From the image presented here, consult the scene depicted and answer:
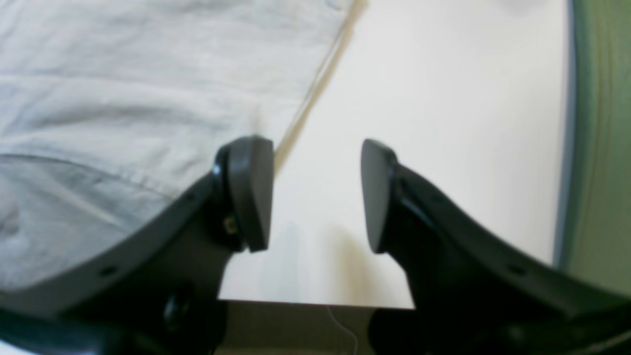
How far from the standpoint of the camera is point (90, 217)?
0.174 m

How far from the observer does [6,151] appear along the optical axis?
0.552 ft

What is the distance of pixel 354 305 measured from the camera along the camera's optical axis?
187 millimetres

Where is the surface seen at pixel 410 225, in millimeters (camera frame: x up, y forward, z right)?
(-14, 80, 28)

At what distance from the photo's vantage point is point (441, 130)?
193mm

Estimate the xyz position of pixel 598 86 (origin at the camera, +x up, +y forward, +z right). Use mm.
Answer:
(69, 198, 211)

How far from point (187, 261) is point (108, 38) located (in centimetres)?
18.5

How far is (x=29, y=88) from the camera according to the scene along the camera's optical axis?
170 mm

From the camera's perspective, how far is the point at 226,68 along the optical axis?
7.14 inches

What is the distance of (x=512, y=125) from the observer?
0.196 m

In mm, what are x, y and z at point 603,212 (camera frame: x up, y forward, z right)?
(-25, 192, 208)

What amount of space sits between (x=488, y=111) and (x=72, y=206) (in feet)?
0.958

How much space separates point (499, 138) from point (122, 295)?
0.229m

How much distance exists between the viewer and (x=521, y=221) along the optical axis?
0.193 m

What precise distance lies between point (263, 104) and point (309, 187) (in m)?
0.064

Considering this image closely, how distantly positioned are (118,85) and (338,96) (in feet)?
0.478

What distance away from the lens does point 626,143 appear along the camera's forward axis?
19.6 cm

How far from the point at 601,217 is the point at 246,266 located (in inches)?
10.03
